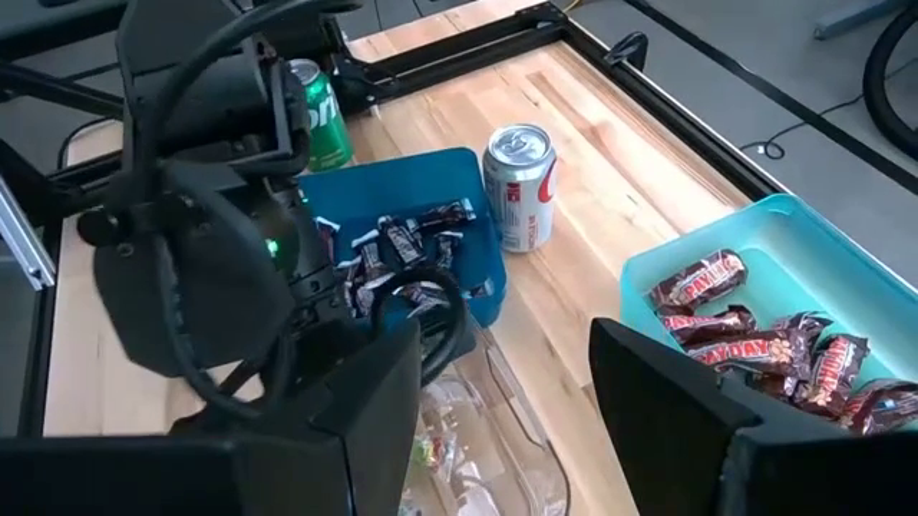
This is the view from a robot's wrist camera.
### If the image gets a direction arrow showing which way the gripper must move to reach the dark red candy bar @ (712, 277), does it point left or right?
right

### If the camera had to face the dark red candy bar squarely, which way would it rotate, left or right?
right

